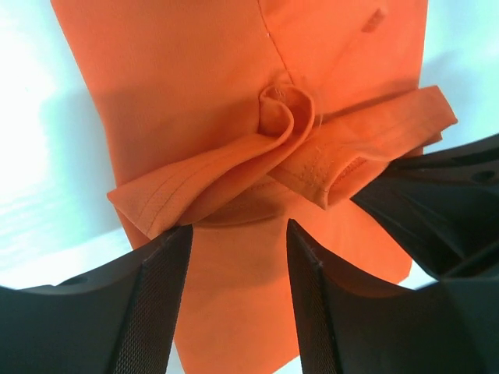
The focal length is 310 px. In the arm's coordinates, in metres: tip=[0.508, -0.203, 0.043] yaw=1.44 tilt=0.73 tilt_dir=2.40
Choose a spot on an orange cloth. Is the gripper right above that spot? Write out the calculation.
Orange cloth: pixel (250, 113)
Going straight down, the gripper lands at: (230, 218)
Gap right in the image ≈ 0.012 m
Gap up in the image ≈ 0.052 m
Image right, in the arm's axes = (cos(yaw), sin(yaw)) = (cos(1.44), sin(1.44)) = (0.130, 0.991)
Image up, in the arm's axes = (-sin(yaw), cos(yaw)) = (-0.991, 0.130)
Move = gap right * image right + gap up * image up = 0.012 * (0.130, 0.991) + 0.052 * (-0.991, 0.130) = (-0.050, 0.019) m
Goal = tip + move = (0.508, -0.203) + (-0.050, 0.019) = (0.458, -0.184) m
Distance to move = sqrt((-0.050)^2 + 0.019^2) = 0.053 m
Lined up (within 0.02 m)? 0.053 >= 0.02, so no
